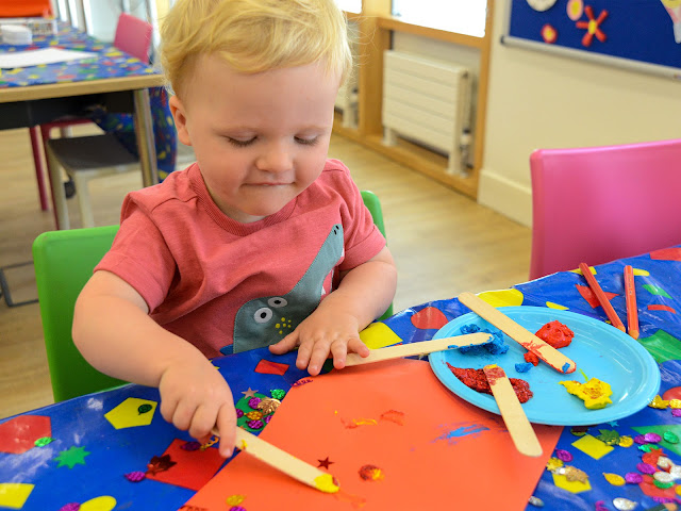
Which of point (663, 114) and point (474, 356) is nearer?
point (474, 356)

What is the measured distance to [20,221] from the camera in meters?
2.86

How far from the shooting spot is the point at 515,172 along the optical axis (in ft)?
9.27

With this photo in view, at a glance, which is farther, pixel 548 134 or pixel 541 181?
pixel 548 134

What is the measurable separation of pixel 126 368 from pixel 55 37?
2314 millimetres

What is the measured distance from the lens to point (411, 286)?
2275 millimetres

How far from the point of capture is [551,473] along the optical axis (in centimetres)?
52

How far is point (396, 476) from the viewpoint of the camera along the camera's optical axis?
0.52 metres

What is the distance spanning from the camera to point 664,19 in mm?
2039

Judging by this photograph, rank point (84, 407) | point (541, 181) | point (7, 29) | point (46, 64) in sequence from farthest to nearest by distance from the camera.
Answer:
point (7, 29) → point (46, 64) → point (541, 181) → point (84, 407)

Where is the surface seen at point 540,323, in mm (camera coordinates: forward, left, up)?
(736, -224, -76)

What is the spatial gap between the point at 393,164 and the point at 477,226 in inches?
36.0

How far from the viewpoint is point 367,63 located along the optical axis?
367cm

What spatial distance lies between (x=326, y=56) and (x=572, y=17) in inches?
80.0

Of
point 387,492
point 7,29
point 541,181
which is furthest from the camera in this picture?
point 7,29

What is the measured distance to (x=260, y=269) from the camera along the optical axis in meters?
0.80

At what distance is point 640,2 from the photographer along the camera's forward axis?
6.93ft

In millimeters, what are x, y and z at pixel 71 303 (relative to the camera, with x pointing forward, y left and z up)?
(826, 339, -61)

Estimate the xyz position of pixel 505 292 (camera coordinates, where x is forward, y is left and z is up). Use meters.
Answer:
(0.82, -0.21, -0.05)

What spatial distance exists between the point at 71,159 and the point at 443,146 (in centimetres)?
178

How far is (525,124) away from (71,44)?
1795 millimetres

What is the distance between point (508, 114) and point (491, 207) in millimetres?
418

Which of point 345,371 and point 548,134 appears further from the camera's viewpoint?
point 548,134
